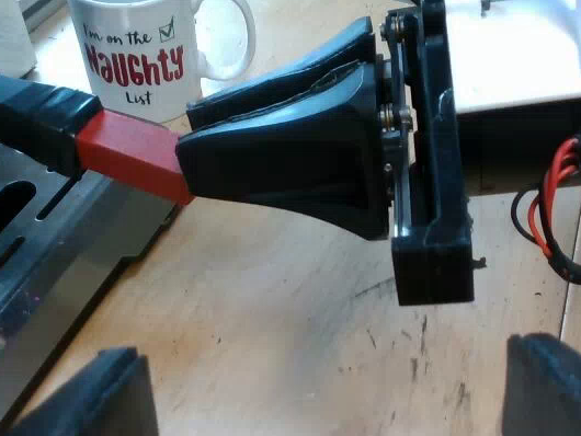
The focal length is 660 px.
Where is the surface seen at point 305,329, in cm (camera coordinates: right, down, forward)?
(0.8, 6.3, 37.2)

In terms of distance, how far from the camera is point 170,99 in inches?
19.05

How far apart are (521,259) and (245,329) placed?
0.580ft

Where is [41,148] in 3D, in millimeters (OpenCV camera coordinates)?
(-92, -26, 252)

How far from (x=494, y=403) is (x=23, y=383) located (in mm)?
234

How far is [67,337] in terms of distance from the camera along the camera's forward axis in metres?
0.367

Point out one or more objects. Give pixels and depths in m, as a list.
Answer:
- mug [133, 35]: 0.440 m
- bench [314, 325]: 0.373 m

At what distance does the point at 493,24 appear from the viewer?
0.622 feet

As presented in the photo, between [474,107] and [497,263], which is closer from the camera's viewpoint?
[474,107]

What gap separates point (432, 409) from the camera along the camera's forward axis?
1.111 ft

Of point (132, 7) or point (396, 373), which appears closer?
point (396, 373)

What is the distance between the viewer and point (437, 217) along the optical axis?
16.2 cm

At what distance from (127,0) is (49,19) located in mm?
124

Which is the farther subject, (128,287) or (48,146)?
(128,287)

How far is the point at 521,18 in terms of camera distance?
0.624ft

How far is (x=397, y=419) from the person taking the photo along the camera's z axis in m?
0.335

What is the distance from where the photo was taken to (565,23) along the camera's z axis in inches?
7.36

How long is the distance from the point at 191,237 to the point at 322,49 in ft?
0.687
